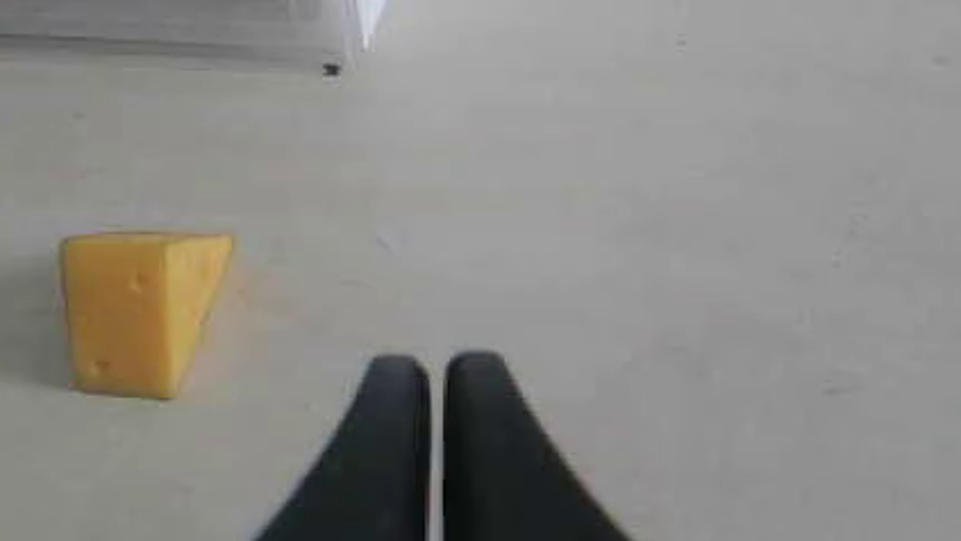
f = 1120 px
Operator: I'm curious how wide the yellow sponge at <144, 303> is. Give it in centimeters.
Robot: 4.4 centimeters, roughly.
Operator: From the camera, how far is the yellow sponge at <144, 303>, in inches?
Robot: Estimated at 13.3 inches.
